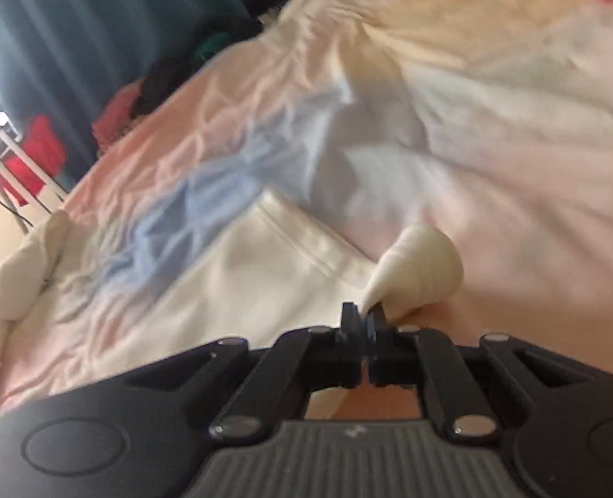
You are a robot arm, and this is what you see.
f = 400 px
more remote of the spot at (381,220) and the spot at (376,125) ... the spot at (376,125)
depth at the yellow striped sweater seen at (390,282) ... no yellow striped sweater in this image
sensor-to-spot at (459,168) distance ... 28 centimeters
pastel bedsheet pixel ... (568,121)
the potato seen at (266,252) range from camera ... not in this picture
